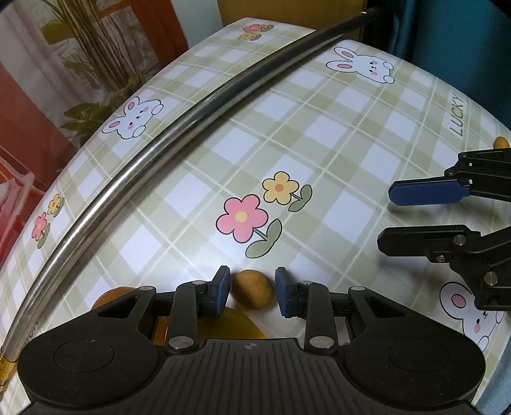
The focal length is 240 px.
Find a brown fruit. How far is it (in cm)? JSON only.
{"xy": [252, 289], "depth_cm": 14.6}
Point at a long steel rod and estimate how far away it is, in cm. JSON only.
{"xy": [163, 147], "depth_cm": 20.8}
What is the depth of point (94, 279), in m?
0.19
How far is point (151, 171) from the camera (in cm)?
21.0
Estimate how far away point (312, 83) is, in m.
0.25
